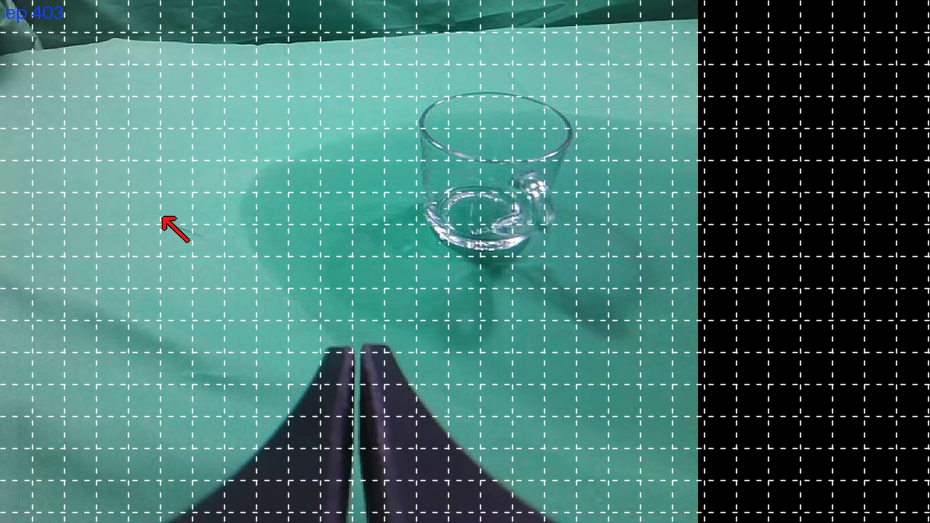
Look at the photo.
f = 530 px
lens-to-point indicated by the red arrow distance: 38.2 centimetres
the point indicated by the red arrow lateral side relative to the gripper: Left
